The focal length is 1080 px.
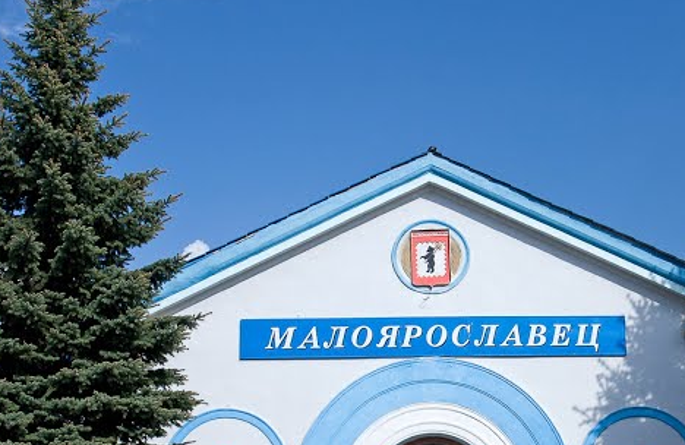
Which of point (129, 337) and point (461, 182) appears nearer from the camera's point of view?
point (129, 337)

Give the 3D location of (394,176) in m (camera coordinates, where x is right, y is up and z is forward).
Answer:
(0.74, 0.65, 15.38)

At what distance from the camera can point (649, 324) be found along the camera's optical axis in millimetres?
14718

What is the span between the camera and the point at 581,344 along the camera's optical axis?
1468 cm

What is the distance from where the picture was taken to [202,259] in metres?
15.4

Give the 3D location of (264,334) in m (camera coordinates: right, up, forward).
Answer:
(-1.08, -1.57, 15.23)

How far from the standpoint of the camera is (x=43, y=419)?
39.1 ft

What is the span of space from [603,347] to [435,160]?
3.57 m

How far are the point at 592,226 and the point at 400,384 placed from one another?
138 inches

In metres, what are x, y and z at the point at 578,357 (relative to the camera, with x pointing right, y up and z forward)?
(3.28, -1.87, 14.67)

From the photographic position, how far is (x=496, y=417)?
14521mm

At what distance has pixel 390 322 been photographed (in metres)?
15.0

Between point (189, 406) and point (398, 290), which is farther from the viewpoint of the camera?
point (398, 290)

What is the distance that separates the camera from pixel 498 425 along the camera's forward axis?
14.5m

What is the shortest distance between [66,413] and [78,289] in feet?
4.65

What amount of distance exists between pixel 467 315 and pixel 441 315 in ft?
1.21

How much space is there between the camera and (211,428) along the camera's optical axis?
1497 centimetres

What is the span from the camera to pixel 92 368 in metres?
12.0

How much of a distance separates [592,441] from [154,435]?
5.85 metres

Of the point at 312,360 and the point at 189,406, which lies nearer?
the point at 189,406

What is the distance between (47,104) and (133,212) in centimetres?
153
